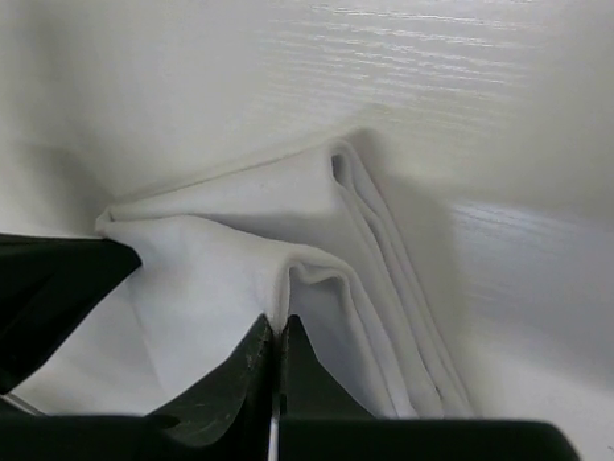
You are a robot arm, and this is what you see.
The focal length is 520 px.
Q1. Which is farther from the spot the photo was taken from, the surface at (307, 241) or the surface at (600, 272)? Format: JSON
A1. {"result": "surface at (307, 241)"}

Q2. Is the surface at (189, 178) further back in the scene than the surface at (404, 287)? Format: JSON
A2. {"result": true}

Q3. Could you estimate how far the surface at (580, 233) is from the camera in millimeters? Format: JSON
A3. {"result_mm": 142}

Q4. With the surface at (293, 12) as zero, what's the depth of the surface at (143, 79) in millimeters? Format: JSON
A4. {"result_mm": 47}

